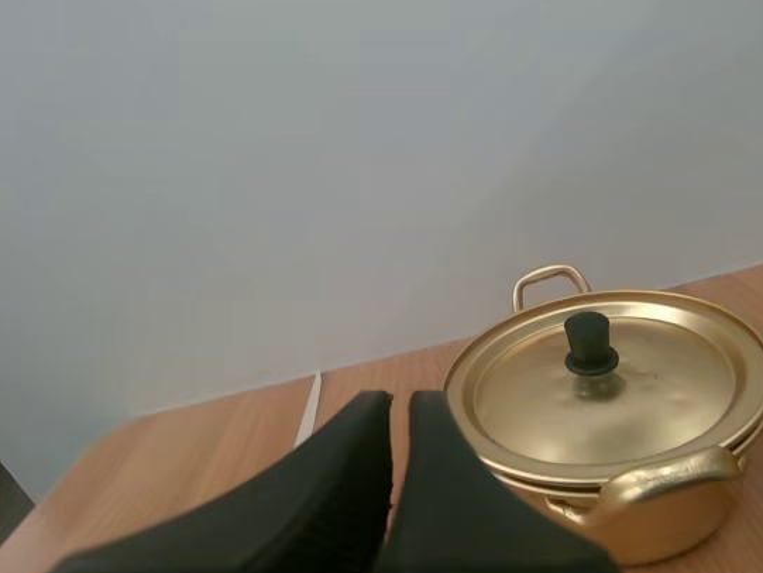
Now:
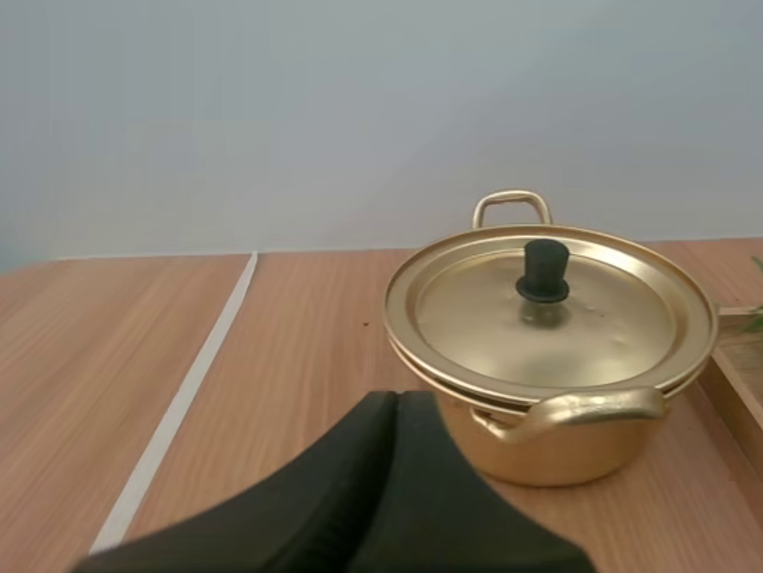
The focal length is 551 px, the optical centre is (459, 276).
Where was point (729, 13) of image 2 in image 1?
[713, 53]
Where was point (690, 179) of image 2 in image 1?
[720, 213]
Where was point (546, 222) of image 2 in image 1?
[584, 290]
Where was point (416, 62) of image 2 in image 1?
[430, 168]
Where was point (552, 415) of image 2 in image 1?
[623, 494]
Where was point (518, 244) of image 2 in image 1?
[560, 320]
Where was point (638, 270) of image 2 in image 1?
[683, 320]
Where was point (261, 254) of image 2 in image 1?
[324, 373]
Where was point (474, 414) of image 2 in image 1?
[549, 503]
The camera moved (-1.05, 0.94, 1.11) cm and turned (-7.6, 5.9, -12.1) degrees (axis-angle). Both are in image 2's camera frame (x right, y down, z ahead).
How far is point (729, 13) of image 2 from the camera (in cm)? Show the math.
In image 1: (713, 53)
Lens distortion: small
With the camera's turn undone = (713, 53) rotated by (7.6, -5.9, 12.1) degrees = (708, 31)
Parallax in x = 708 − 729 = -21 px
Pixels from centre = 708 − 459 = 249 px
Depth = (focal length × move right − pixels from centre × move ahead) ÷ parallax = (551 × (-1.05) − 249 × 1.11) ÷ (-21) = (-578.55 − 276.39) ÷ (-21) = -854.94 ÷ (-21) = 40.7 cm
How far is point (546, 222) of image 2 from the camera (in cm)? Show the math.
In image 1: (584, 290)
Lens distortion: small
With the camera's turn undone = (584, 290) rotated by (7.6, -5.9, 12.1) degrees = (528, 237)
Parallax in x = 528 − 546 = -18 px
Pixels from centre = 528 − 459 = 69 px
Depth = (focal length × move right − pixels from centre × move ahead) ÷ parallax = (551 × (-1.05) − 69 × 1.11) ÷ (-18) = (-578.55 − 76.59) ÷ (-18) = -655.14 ÷ (-18) = 36.4 cm
